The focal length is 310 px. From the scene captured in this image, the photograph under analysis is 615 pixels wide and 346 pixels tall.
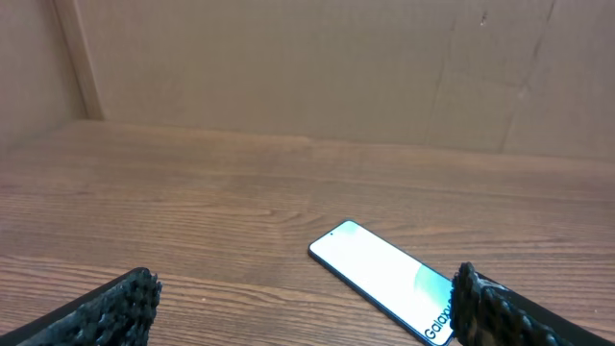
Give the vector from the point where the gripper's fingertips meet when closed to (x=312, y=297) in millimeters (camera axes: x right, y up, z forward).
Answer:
(5, -83, 198)

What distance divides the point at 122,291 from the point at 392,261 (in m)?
0.288

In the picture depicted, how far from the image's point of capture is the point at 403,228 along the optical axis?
38.9cm

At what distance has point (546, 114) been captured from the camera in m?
0.561

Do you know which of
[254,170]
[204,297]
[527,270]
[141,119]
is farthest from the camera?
[141,119]

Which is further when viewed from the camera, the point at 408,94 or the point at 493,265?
the point at 408,94

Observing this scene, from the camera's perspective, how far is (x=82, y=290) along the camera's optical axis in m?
0.291

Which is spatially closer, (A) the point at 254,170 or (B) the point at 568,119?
(A) the point at 254,170

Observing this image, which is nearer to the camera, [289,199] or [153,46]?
[289,199]

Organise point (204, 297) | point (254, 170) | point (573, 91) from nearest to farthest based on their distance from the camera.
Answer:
point (204, 297) < point (254, 170) < point (573, 91)

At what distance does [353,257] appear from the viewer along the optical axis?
331 mm

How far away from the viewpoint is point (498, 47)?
0.518 m

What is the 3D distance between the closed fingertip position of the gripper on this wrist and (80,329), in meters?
0.056

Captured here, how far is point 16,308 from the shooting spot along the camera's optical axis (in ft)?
0.891

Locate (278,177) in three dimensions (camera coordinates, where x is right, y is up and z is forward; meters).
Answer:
(-0.046, -0.005, 0.485)

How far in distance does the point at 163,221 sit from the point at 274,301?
18.4 cm

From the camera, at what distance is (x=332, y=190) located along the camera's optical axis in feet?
1.500

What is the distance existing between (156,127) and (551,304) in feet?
2.243

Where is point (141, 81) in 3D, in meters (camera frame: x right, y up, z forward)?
(-0.331, 0.184, 0.616)

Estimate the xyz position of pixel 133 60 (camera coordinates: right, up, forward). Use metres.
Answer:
(-0.338, 0.220, 0.598)

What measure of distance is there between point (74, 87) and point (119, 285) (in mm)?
765

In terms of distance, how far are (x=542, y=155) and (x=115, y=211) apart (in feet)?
2.379

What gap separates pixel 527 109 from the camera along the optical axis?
56.0 cm

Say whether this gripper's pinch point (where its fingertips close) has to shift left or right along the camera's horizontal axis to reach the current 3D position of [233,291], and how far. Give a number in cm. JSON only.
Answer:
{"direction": "left", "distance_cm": 7.0}

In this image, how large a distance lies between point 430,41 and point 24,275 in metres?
0.624

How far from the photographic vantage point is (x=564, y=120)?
22.11 inches

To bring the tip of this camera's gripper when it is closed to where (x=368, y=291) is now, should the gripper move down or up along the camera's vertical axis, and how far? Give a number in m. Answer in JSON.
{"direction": "down", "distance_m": 0.077}
